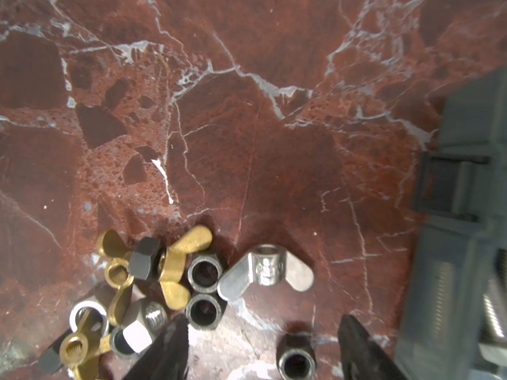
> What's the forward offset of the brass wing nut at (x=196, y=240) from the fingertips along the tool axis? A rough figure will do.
I'd say 5 centimeters.
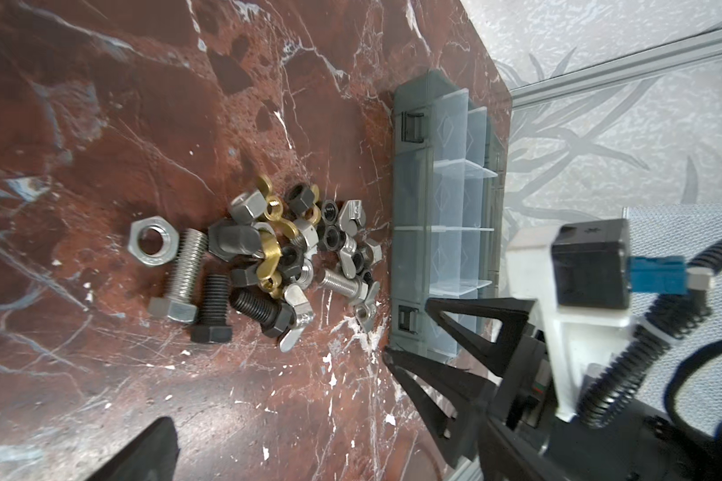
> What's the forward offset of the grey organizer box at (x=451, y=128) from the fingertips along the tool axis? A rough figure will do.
I'd say 30 centimeters.
